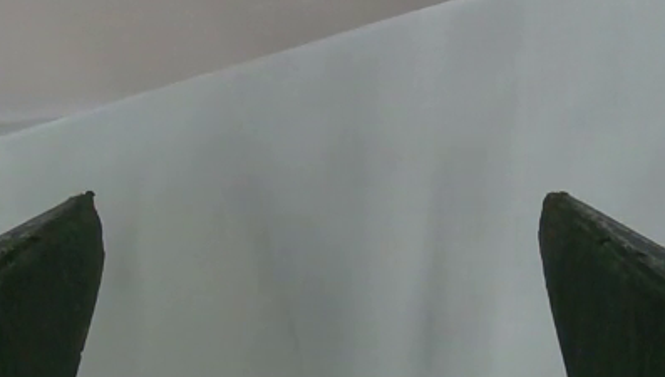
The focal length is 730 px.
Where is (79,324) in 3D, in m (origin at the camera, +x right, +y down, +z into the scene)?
(-0.046, 0.025, 0.136)

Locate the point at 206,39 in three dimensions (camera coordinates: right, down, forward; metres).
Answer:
(-0.093, -0.111, 0.531)

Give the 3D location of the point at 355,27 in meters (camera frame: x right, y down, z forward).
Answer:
(0.017, -0.116, 0.516)

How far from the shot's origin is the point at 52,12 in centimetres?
51.2

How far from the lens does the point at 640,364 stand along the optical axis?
0.343 feet

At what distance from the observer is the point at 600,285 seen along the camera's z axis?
0.390ft

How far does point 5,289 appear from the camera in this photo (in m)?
0.106

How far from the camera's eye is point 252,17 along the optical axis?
0.510 m

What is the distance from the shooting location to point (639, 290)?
0.104m

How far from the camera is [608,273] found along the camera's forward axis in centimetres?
11.6

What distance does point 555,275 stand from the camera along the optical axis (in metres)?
0.143

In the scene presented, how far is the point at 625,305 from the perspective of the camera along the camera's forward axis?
10.9cm
